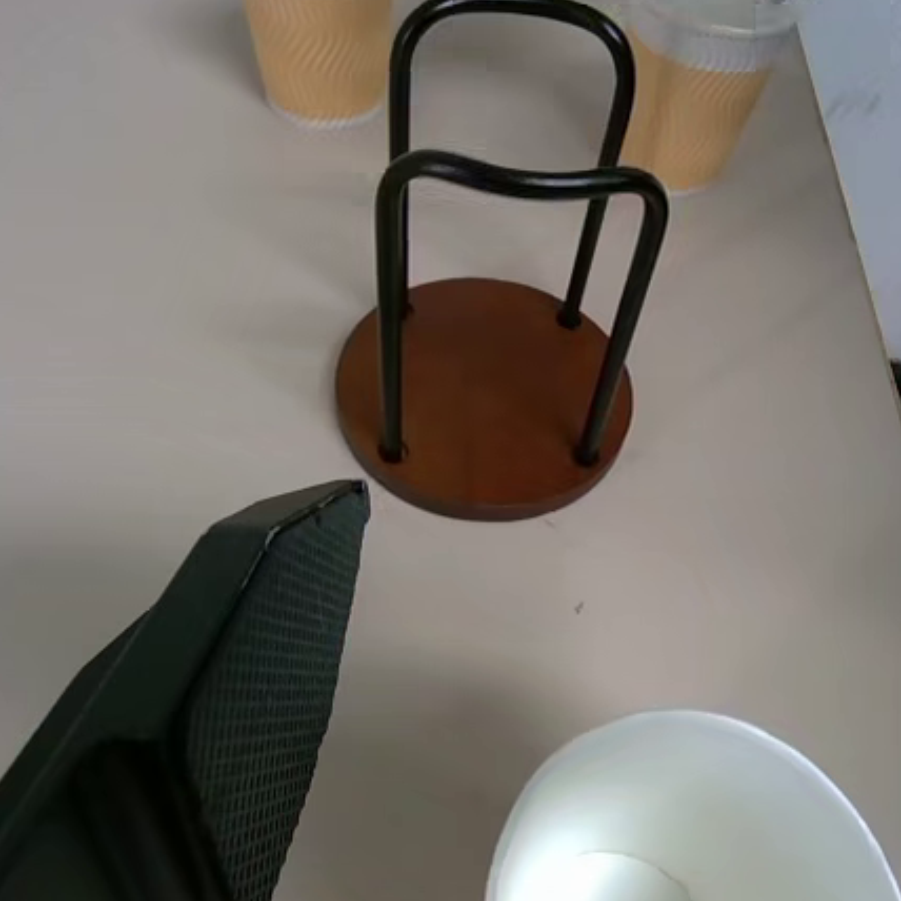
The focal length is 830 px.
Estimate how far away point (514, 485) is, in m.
0.273
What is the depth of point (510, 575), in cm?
26.4
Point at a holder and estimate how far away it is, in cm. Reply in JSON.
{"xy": [499, 367], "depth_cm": 30.0}
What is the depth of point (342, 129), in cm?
37.5
